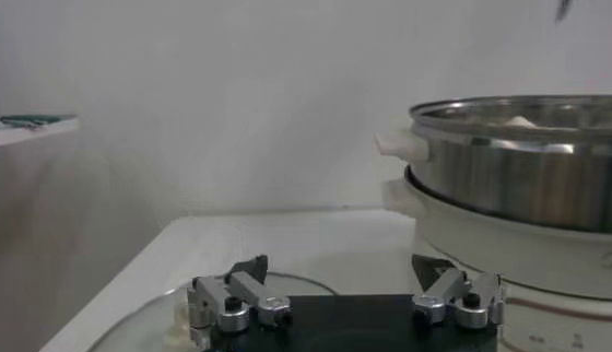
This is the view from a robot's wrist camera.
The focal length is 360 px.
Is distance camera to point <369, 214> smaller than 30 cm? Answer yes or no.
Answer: No
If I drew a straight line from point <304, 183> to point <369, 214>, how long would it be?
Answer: It's about 13.8 cm.
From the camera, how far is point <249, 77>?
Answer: Close to 63.9 cm.
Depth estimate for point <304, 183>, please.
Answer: About 69.2 cm from the camera.
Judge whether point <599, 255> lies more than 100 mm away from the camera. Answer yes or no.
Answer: Yes
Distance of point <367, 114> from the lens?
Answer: 64.5 cm, roughly.
